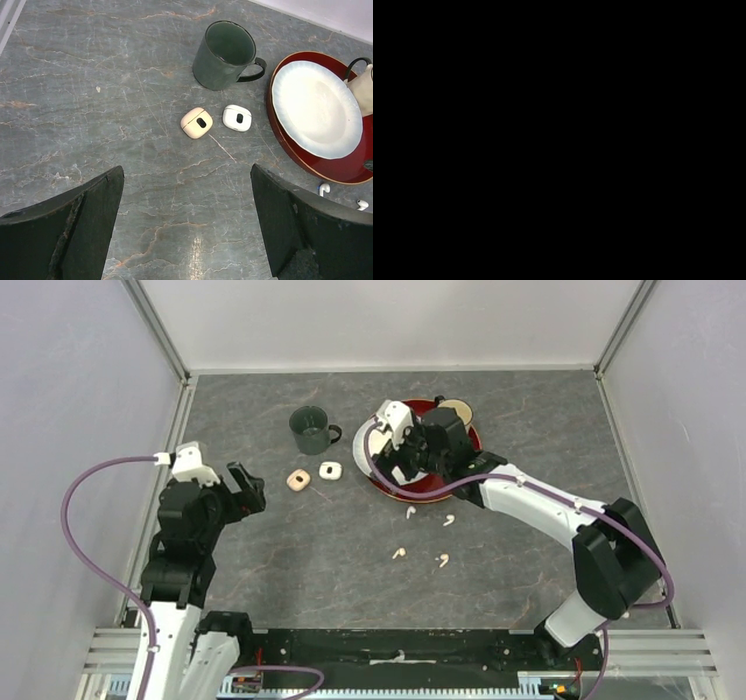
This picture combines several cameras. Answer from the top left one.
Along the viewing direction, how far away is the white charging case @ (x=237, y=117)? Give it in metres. around 0.405 metres
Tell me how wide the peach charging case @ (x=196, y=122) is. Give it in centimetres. around 5.1 centimetres
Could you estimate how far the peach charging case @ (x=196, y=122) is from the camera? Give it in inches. around 14.9 inches
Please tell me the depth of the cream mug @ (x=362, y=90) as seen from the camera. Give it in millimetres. around 460 millimetres
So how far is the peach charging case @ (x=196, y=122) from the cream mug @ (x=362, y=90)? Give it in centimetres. around 35.8 centimetres
